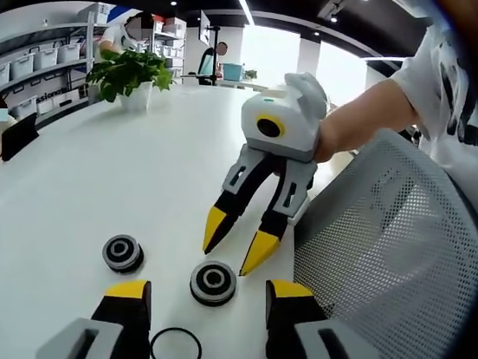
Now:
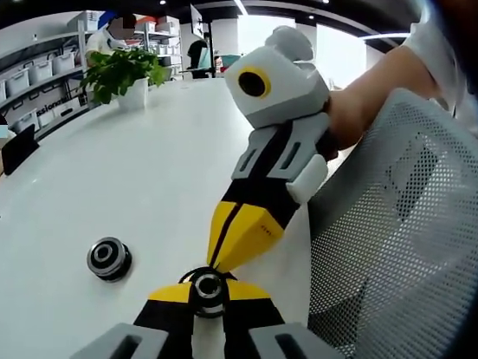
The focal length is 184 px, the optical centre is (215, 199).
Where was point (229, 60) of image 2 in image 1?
[230, 68]
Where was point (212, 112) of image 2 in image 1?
[213, 123]
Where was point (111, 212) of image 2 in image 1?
[120, 211]
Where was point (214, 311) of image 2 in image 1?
[217, 299]
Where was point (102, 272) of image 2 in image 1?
[118, 265]
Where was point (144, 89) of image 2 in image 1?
[148, 92]
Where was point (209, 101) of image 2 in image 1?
[209, 111]
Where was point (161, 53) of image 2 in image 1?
[164, 54]
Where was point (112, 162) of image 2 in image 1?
[118, 163]
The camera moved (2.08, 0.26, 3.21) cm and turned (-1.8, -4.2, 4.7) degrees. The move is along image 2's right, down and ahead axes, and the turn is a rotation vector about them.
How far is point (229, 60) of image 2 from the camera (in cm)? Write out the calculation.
Same point in image 1: (230, 68)
Lens distortion: too large to triangulate
Estimated depth ≈ 248.9 cm
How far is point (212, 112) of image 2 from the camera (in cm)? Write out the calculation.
Same point in image 1: (213, 123)
Lens distortion: too large to triangulate
Estimated depth ≈ 49.8 cm
